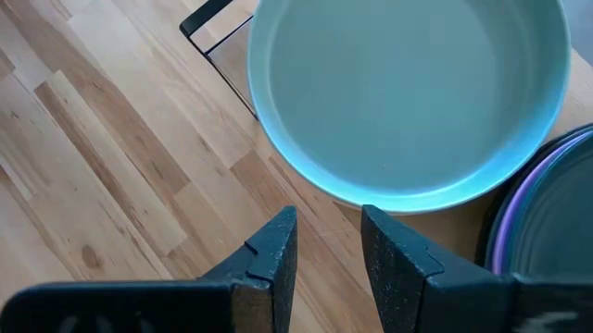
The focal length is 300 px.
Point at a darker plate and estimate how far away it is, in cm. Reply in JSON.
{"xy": [556, 230], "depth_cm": 16.4}
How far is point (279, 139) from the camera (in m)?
0.18
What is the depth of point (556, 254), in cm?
16.4
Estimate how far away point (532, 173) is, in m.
0.16
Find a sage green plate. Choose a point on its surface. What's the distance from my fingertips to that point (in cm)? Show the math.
Where the fingertips would meet: at (330, 218), depth: about 10.9 cm
Sage green plate: at (407, 92), depth: about 18.8 cm
Ahead = object depth - fingertip depth = 18.8 - 10.9 = 7.9 cm
Right of the fingertips: about 5.6 cm
Down from the fingertips: about -6.5 cm
Total distance = sqrt(ahead^2 + right^2 + down^2) = sqrt(7.9^2 + 5.6^2 + (-6.5)^2) = 11.7 cm
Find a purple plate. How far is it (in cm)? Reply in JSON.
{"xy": [506, 217], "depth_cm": 16.3}
